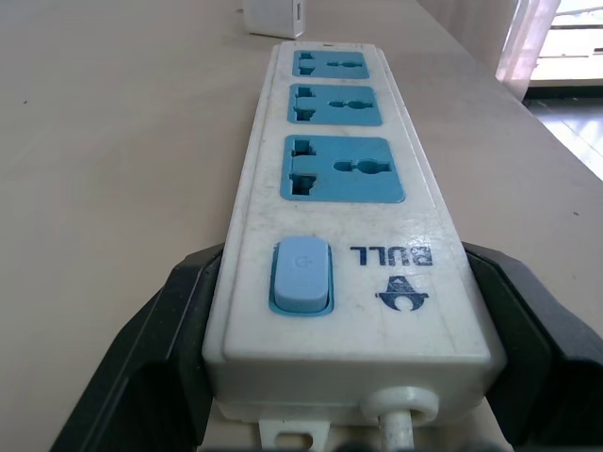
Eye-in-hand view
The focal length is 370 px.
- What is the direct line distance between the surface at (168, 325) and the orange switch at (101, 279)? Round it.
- I'd need a view that shows the orange switch, and this one doesn't.
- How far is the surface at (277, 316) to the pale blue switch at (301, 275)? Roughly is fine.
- 10 mm
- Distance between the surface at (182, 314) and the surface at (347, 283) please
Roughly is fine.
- 33 mm
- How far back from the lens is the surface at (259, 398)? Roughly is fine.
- 75 mm
